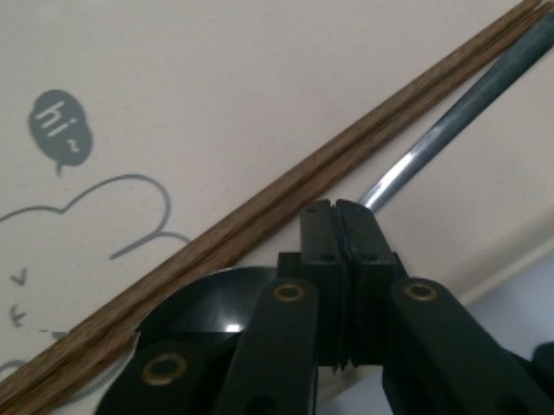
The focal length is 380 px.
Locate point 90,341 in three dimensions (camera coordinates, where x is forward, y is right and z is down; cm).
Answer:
(10.9, -5.2, 3.8)

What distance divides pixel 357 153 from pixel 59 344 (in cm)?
10.5

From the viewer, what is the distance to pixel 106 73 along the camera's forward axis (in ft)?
0.452

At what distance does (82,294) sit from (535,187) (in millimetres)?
143

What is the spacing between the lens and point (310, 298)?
6.8cm

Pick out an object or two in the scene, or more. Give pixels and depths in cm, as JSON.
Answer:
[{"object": "metal spoon", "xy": [454, 111], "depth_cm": 12.3}]

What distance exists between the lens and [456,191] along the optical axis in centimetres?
11.5

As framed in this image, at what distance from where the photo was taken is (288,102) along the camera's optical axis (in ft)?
0.423

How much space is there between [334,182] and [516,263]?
5.7 cm

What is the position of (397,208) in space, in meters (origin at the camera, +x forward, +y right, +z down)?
(0.115, 0.038, 0.000)

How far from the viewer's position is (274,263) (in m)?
0.109

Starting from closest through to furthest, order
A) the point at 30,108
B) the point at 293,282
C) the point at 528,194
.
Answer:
1. the point at 293,282
2. the point at 528,194
3. the point at 30,108

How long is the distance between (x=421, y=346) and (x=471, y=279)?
0.062m

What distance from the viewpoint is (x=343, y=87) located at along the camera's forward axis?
129 millimetres

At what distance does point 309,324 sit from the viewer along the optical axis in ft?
0.201

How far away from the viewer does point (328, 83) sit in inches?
5.13

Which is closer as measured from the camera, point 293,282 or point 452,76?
point 293,282

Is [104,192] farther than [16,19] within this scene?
No
